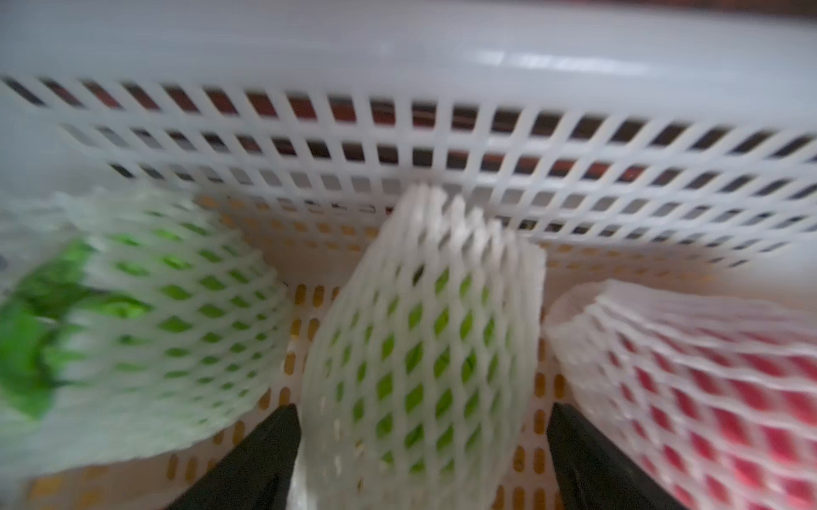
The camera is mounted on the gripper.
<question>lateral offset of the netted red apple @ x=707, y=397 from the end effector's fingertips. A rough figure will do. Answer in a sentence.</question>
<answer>The sideways correction needed to align the end effector with the netted red apple @ x=707, y=397 is 8 cm right.</answer>
